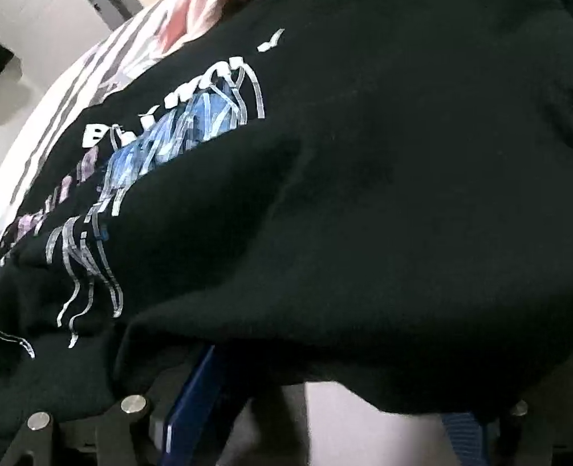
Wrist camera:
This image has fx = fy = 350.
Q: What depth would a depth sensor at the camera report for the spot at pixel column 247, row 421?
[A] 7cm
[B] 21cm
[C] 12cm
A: C
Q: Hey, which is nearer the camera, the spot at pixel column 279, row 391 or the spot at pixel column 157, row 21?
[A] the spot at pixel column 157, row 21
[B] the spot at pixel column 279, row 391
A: B
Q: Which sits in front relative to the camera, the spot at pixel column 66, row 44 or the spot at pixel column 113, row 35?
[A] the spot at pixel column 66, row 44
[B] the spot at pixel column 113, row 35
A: B
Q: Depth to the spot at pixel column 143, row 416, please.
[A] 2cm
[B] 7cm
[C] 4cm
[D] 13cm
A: B
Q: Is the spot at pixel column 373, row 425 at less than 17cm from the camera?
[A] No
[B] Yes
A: B
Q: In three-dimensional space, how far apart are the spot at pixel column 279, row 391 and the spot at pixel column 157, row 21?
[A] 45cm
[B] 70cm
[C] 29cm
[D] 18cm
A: B
